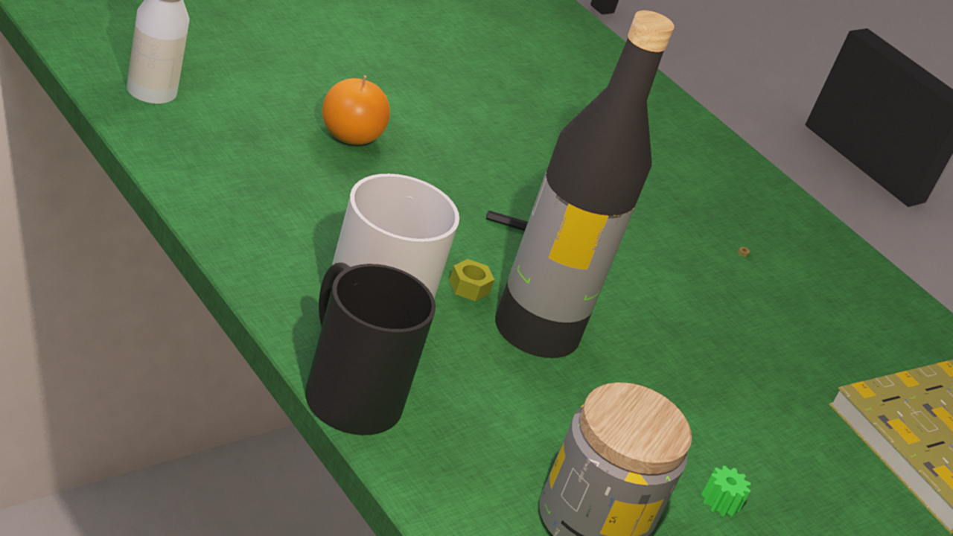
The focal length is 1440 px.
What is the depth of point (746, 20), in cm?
382.6
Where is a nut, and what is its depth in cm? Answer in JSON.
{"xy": [471, 280], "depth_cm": 122.8}
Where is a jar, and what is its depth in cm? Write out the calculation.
Location: (616, 464)
Edges: (561, 445), (672, 491)
Span in the image = √((672 − 561)² + (491 − 445)²) = 120 px
True span ≈ 8.3 cm
Distance from the camera = focal length × true span / span in the image = 1440 × 8.3 / 120 = 99.6 cm
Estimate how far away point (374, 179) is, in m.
1.151
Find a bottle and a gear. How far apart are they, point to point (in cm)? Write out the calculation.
Bottle: pixel (584, 204), depth ≈ 110.8 cm
Gear: pixel (726, 490), depth ≈ 109.3 cm
Gap across the image ≈ 24.3 cm
Depth gap = 110.8 − 109.3 = 1.5 cm
Distance = √(gap across the image² + depth gap²) = √(24.3² + 1.5²) = 24.3 cm
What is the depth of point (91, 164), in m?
1.627
